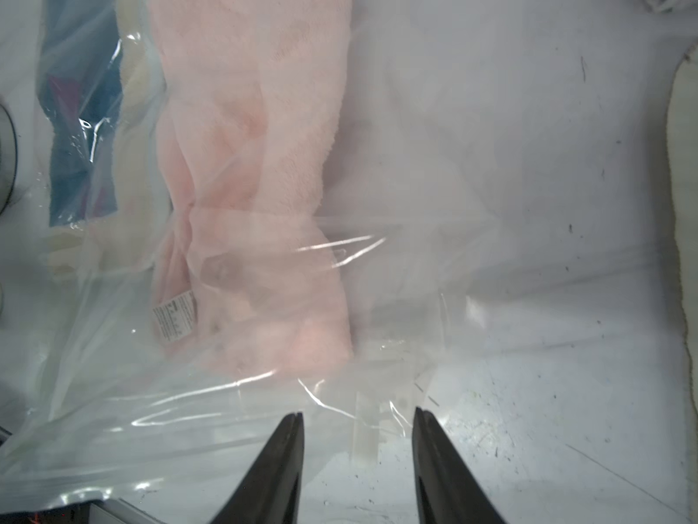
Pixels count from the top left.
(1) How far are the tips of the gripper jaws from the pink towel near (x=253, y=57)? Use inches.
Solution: 7.7 in
